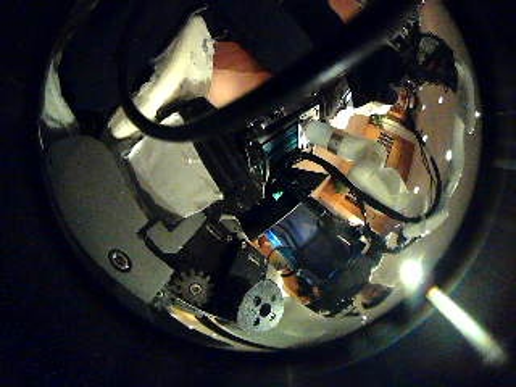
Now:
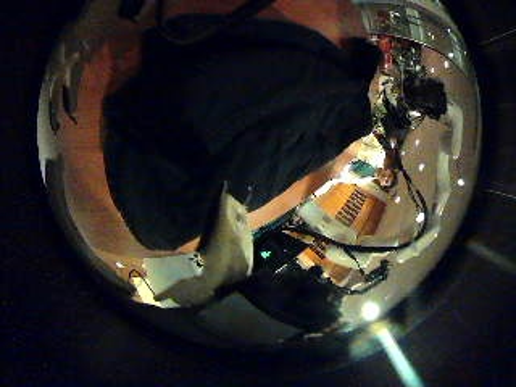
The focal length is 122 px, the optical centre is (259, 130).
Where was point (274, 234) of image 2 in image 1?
[286, 170]
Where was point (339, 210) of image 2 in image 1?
hidden
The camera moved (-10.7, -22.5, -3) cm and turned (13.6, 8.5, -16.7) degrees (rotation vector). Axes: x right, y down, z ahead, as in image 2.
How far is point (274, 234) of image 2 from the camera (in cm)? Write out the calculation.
Same point in image 1: (286, 170)
Lens distortion: too large to triangulate
Depth ≈ 50.1 cm
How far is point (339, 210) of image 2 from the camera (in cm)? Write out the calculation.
Same point in image 1: hidden, so can't triangulate
Depth ≈ 392.5 cm
